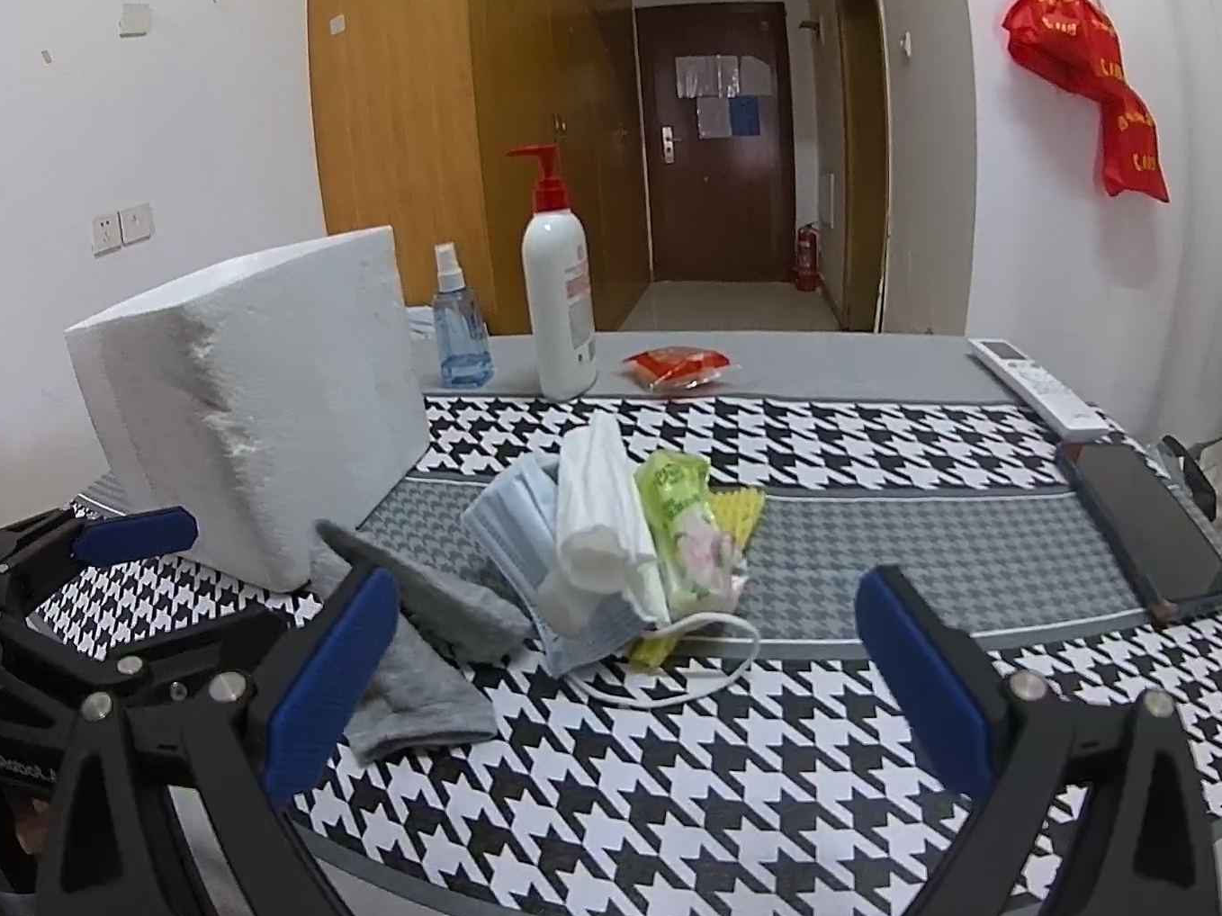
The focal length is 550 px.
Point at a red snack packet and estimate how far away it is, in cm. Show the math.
Position in the image: (677, 369)
Edges: (629, 374), (729, 361)
Size in pixels = √((729 − 629)² + (374 − 361)²) = 101 px
Real size ≈ 8.5 cm
Distance from the camera = focal length × real size ÷ size in pixels = 550 × 8.5 ÷ 101 = 46.3 cm
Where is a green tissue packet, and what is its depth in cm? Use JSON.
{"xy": [684, 526], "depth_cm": 21.2}
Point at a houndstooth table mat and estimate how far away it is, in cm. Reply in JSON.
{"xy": [715, 751], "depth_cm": 16.6}
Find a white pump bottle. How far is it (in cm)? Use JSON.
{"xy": [560, 310], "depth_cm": 41.1}
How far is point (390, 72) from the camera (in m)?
1.282
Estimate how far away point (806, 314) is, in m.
3.135
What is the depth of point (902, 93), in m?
1.476
